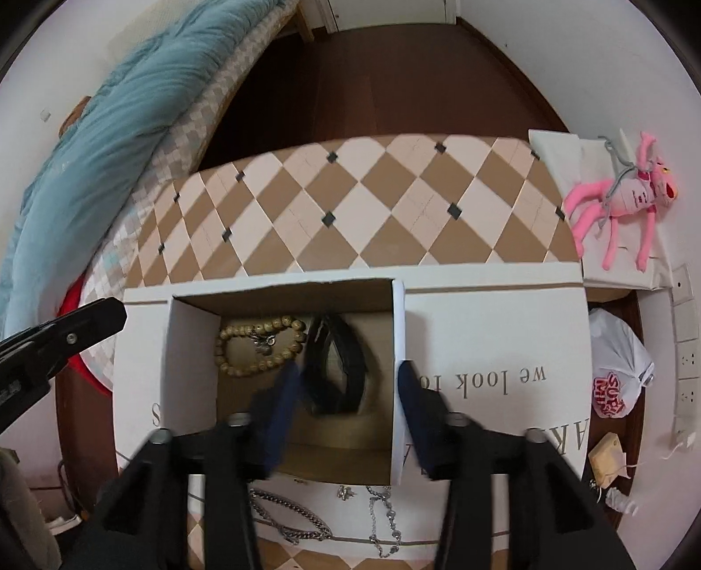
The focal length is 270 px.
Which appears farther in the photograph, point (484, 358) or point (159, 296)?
point (159, 296)

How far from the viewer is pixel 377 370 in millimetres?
207

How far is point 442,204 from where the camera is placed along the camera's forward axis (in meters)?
0.24

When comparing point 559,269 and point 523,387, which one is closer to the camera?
point 523,387

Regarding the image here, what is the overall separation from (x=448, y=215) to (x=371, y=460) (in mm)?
216

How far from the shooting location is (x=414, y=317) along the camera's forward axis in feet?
0.71

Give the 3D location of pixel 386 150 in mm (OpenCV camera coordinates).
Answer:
(40, -148, 275)

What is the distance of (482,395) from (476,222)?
15.2cm

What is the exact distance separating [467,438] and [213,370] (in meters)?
0.23

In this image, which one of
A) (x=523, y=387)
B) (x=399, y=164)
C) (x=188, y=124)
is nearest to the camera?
(x=523, y=387)

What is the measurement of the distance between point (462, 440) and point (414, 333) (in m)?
0.15

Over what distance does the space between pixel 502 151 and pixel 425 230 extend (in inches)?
5.80

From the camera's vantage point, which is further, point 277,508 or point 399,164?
point 399,164

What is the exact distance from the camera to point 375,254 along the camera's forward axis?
0.24 m

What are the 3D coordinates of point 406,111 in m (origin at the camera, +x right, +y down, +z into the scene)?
(0.219, -0.684, 0.901)

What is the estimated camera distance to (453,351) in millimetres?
202

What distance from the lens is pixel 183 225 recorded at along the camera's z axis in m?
0.31

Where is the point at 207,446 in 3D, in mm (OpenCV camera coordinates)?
(-41, 46, 60)

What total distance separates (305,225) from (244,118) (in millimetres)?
1231

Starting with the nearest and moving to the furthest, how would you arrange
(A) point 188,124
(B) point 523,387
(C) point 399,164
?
(B) point 523,387
(C) point 399,164
(A) point 188,124

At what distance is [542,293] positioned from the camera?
19.8 centimetres

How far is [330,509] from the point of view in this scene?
17.6 cm

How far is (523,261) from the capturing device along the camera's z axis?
0.21 m
